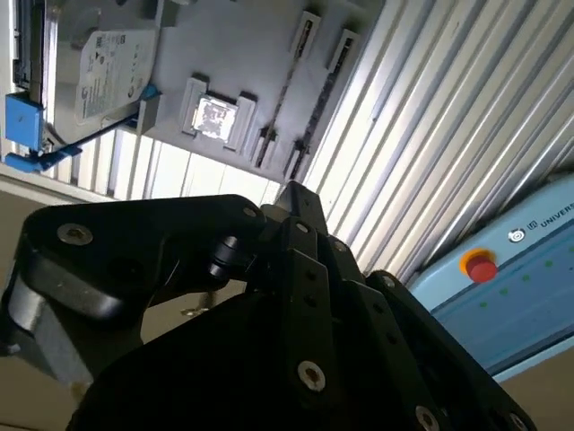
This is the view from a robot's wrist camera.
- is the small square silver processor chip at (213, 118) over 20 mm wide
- Yes
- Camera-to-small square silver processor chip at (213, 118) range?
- 334 mm
